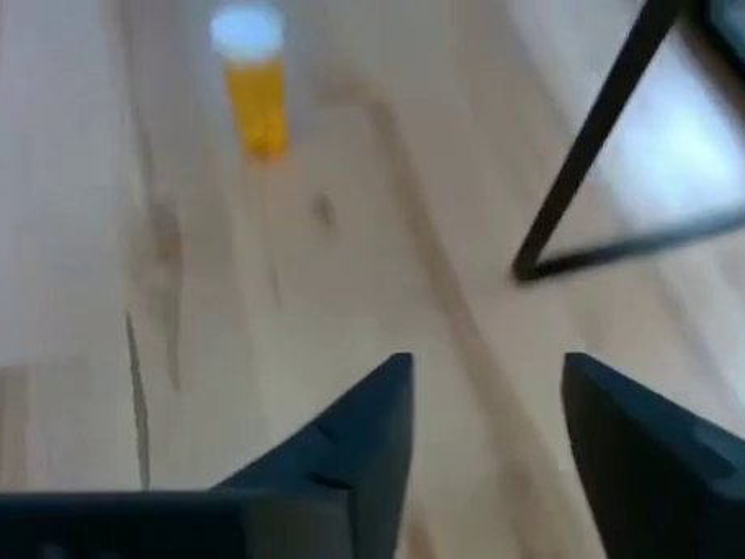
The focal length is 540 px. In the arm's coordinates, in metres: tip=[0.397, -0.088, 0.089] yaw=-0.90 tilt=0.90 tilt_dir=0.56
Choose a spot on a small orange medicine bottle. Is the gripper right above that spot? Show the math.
Small orange medicine bottle: at (245, 23)
Where the gripper would land: (441, 482)
Error right in the picture ~ -0.085 m
Error up in the picture ~ 0.152 m
Picture right, in the arm's axes = (cos(yaw), sin(yaw)) = (cos(-0.90), sin(-0.90)) = (0.622, -0.783)
Picture up, in the arm's axes = (-sin(yaw), cos(yaw)) = (0.783, 0.622)
Move = error right * picture right + error up * picture up = -0.085 * (0.622, -0.783) + 0.152 * (0.783, 0.622) = (0.066, 0.161) m
New position = tip + move = (0.397, -0.088) + (0.066, 0.161) = (0.463, 0.073) m
Length of the move = sqrt(0.066**2 + 0.161**2) = 0.174 m
Lined up (within 0.02 m)? 0.174 >= 0.02, so no
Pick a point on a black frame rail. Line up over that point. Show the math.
Black frame rail: at (564, 185)
Where the gripper would land: (441, 482)
Error right in the picture ~ 0.033 m
Error up in the picture ~ 0.085 m
Picture right, in the arm's axes = (cos(yaw), sin(yaw)) = (cos(-0.90), sin(-0.90)) = (0.622, -0.783)
Picture up, in the arm's axes = (-sin(yaw), cos(yaw)) = (0.783, 0.622)
Move = error right * picture right + error up * picture up = 0.033 * (0.622, -0.783) + 0.085 * (0.783, 0.622) = (0.087, 0.027) m
New position = tip + move = (0.397, -0.088) + (0.087, 0.027) = (0.484, -0.061) m
Length of the move = sqrt(0.087**2 + 0.027**2) = 0.091 m
Lined up before the move (within 0.02 m)? 0.091 >= 0.02, so no
